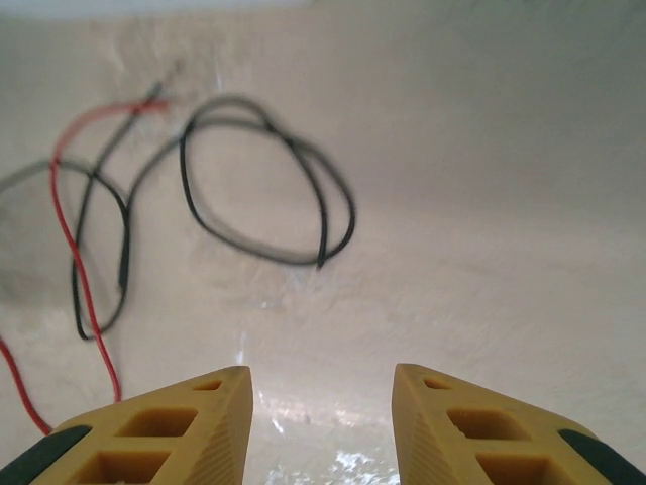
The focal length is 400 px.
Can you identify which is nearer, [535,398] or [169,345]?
[535,398]

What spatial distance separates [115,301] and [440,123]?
0.726ft

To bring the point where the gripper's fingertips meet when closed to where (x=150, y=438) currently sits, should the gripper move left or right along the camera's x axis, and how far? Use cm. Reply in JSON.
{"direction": "left", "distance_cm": 2.7}

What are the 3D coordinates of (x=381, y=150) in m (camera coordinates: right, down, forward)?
(0.032, -0.047, 0.208)

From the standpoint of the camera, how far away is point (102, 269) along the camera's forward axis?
10.02 inches

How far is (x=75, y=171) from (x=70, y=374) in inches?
5.30

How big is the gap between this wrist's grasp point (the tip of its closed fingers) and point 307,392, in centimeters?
13.7

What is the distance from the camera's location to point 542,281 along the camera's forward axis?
0.620 feet

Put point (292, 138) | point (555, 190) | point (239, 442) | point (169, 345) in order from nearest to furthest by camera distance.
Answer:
point (239, 442), point (555, 190), point (292, 138), point (169, 345)

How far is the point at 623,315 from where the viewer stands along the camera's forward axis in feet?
0.59

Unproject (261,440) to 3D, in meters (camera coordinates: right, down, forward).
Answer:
(-0.034, 0.115, 0.228)

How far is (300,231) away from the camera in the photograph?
0.22 metres

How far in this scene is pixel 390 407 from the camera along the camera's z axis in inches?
8.22

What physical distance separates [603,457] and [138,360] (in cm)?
25.1

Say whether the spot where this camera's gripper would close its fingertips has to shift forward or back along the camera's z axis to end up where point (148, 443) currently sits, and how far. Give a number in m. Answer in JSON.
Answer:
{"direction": "back", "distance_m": 0.033}

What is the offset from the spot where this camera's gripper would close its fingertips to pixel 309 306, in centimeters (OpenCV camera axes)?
(-0.7, 0.3, 12.5)

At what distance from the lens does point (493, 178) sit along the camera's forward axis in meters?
0.19

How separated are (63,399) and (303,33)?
0.28 metres

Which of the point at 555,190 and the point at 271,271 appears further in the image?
the point at 271,271

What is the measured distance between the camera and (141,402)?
7.3cm

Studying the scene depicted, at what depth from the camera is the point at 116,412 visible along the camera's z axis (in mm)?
69

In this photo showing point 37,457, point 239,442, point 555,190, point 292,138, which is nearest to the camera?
point 37,457

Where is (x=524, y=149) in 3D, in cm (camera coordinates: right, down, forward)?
(9.8, -4.4, 19.0)

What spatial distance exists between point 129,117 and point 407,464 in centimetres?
24.7

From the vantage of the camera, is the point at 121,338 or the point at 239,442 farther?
the point at 121,338

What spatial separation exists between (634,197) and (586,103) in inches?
1.89

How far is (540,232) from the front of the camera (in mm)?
189
